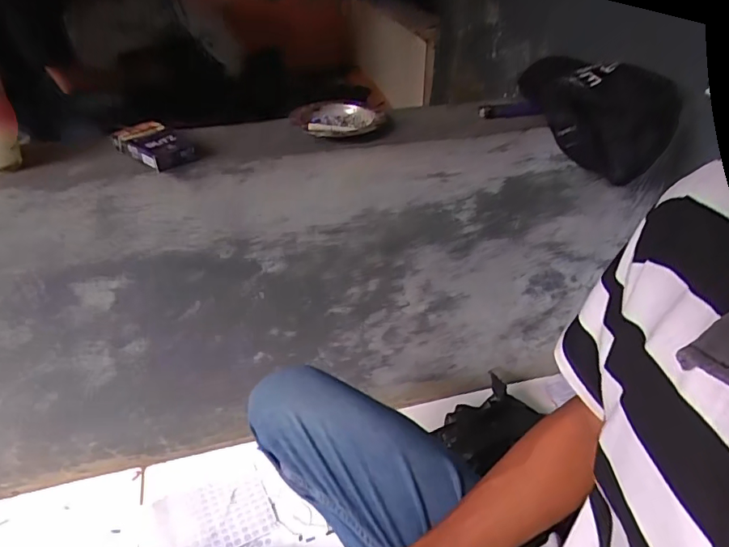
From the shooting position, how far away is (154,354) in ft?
2.262

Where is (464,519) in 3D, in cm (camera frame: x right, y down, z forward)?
(9.2, 22.7, 45.1)

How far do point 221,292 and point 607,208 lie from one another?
58.0 cm

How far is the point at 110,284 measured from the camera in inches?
23.88

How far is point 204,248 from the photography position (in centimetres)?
60.6

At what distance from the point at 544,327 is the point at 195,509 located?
64.9 centimetres

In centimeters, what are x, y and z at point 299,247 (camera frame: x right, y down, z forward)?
(-8.6, -3.5, 65.2)

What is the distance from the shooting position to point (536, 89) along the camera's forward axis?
665mm

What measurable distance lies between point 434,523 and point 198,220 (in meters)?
0.421

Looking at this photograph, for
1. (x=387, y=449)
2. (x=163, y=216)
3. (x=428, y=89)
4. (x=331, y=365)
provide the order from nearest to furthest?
1. (x=387, y=449)
2. (x=163, y=216)
3. (x=331, y=365)
4. (x=428, y=89)

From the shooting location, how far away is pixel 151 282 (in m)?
0.618

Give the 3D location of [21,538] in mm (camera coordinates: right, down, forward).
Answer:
(-513, 396, 731)

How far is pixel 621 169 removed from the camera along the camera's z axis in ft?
2.067

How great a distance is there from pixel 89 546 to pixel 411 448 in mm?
547

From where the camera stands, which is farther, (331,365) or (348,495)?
(331,365)

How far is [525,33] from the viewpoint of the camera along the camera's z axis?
100.5 cm

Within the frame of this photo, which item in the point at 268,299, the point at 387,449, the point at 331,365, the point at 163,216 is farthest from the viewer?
the point at 331,365

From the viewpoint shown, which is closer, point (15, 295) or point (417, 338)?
point (15, 295)

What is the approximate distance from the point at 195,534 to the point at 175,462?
0.135m

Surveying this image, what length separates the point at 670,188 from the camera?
0.729 meters

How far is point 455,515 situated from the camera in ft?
1.502

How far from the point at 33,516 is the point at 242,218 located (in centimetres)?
59.2

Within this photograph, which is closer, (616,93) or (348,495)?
(348,495)
